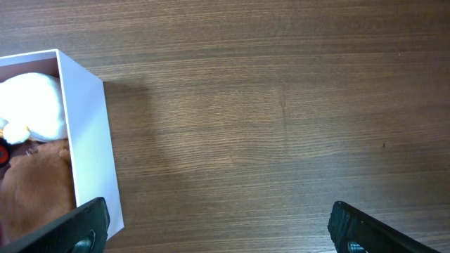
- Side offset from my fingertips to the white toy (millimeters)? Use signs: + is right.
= -186
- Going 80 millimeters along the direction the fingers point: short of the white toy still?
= Yes
